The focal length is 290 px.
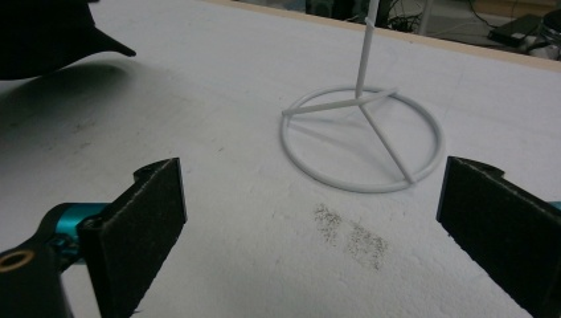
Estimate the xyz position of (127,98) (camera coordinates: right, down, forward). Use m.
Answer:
(-0.164, -0.064, 0.307)

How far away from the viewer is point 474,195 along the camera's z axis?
0.082 meters

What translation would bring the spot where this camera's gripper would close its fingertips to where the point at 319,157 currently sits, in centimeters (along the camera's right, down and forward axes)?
(2.3, -0.8, 11.7)

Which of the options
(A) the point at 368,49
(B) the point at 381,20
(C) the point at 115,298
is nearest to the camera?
(C) the point at 115,298

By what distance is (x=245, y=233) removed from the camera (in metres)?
0.185

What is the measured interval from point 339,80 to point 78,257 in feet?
0.943

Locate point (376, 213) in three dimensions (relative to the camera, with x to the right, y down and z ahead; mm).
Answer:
(63, 36, 189)

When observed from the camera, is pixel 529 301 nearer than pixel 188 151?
Yes

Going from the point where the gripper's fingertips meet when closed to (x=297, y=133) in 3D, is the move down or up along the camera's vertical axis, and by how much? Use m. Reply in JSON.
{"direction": "up", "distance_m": 0.029}

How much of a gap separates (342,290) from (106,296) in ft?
0.415

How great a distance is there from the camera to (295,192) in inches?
8.10

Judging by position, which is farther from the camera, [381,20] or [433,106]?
[381,20]

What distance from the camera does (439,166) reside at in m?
0.215

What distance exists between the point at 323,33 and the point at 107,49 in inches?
10.50

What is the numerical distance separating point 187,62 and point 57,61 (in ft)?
0.465

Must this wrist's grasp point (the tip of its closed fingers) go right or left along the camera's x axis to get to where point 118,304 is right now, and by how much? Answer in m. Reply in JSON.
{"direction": "left", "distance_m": 0.044}

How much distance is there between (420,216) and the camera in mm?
186

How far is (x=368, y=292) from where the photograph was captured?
0.155 metres

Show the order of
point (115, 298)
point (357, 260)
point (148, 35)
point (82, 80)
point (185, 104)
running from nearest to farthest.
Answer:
point (115, 298) → point (357, 260) → point (185, 104) → point (82, 80) → point (148, 35)

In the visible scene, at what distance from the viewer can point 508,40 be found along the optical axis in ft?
5.426

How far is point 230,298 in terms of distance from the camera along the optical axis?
0.515 ft

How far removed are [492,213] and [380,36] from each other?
36.1 centimetres

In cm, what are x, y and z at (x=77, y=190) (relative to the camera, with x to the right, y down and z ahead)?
(-15.6, 2.4, 21.9)

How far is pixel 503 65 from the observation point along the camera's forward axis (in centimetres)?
31.3

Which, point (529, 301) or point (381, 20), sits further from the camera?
point (381, 20)

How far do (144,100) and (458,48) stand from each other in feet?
1.219

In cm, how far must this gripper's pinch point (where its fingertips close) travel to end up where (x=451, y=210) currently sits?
5.2
